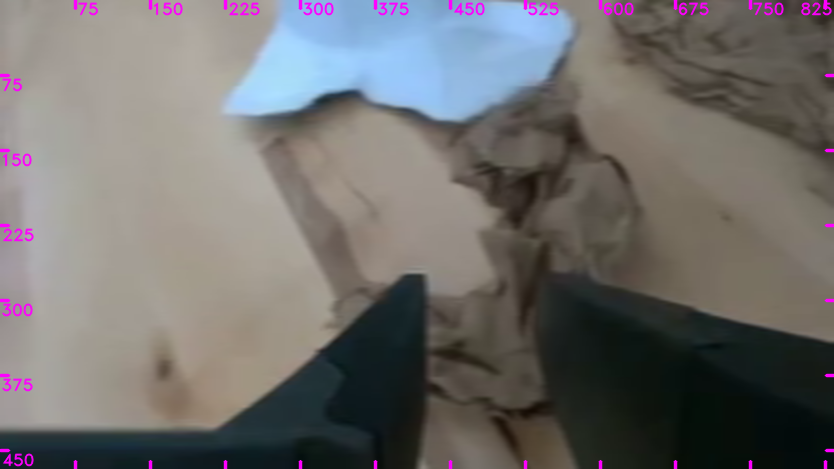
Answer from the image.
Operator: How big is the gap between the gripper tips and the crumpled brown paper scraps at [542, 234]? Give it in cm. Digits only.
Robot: 2.1
